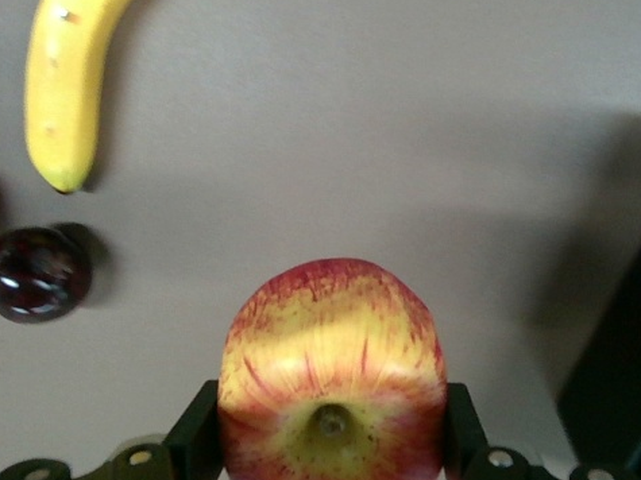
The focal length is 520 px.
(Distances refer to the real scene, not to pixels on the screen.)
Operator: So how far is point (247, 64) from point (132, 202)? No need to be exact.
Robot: 0.12 metres.
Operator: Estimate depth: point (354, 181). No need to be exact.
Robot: 0.34 metres.
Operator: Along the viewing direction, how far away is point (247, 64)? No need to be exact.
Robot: 0.33 metres.
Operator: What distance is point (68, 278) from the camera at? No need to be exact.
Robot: 0.33 metres.
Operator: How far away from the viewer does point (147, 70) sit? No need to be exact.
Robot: 0.34 metres.
